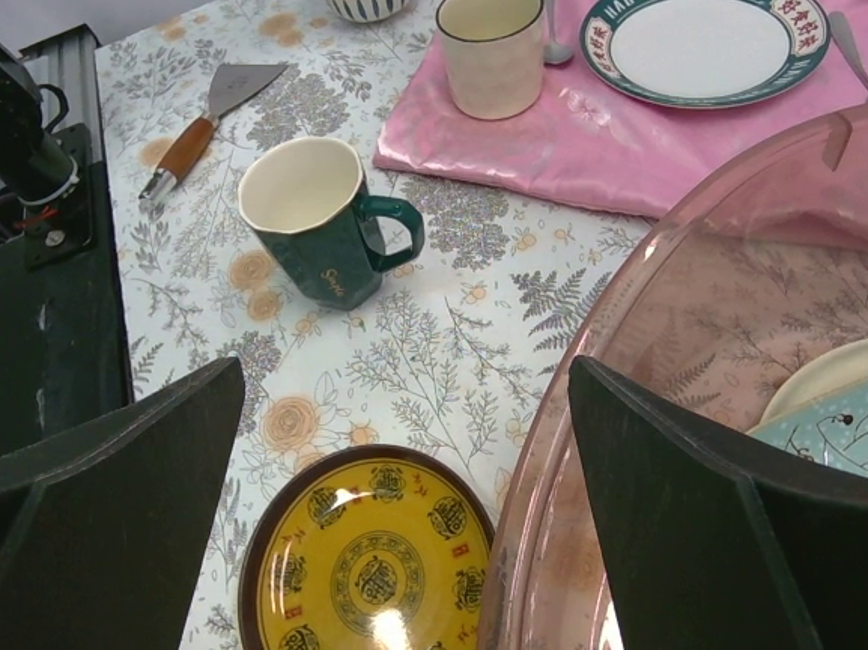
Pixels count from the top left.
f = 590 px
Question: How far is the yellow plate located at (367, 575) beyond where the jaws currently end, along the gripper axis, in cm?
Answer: approx. 1.3 cm

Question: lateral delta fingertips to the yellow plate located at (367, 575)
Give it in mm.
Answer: left 23 mm

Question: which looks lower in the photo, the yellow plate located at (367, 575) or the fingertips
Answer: the yellow plate located at (367, 575)

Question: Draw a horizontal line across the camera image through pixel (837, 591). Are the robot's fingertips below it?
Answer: no

